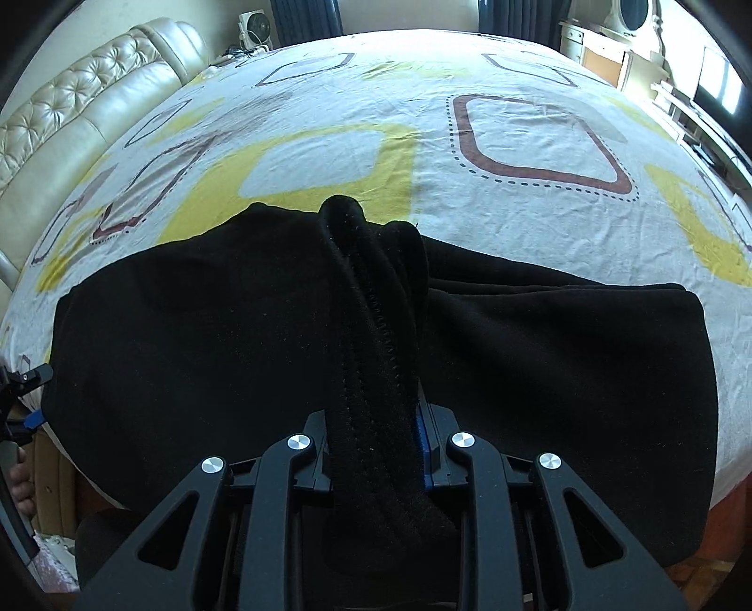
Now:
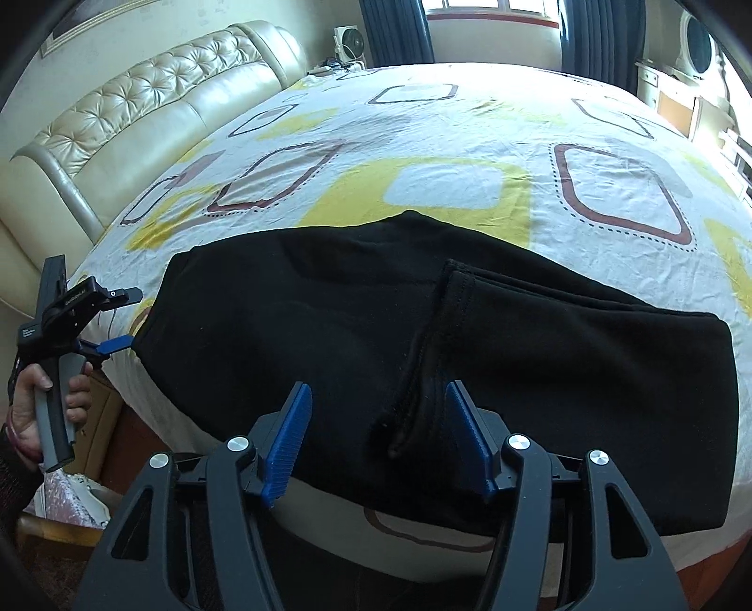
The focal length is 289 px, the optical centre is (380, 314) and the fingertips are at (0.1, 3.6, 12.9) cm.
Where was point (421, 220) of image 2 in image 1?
[265, 213]
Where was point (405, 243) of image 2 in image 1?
[243, 246]
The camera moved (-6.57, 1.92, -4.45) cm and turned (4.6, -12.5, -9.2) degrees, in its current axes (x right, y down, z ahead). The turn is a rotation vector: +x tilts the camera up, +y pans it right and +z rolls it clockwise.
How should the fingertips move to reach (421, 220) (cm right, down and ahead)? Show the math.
Match in image 1: (265, 213)
Lens distortion: too large to triangulate
Depth by eye ≈ 25.0 cm
Right of the camera ≈ 3.8 cm
Down from the camera ≈ -8.5 cm
Offset = (right, down, depth) − fingertips = (3.8, -8.5, 25.0) − (0.1, 3.6, 12.9) = (3.7, -12.1, 12.1) cm
Between the fingers? no
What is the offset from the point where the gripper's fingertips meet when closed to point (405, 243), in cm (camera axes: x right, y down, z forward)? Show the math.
Match in image 1: (243, 246)
Lens distortion: too large to triangulate
Depth by eye ≈ 23.9 cm
Right of the camera ≈ 2.2 cm
Down from the camera ≈ -6.1 cm
Offset = (right, down, depth) − fingertips = (2.2, -6.1, 23.9) − (0.1, 3.6, 12.9) = (2.1, -9.7, 11.0) cm
Between the fingers? no
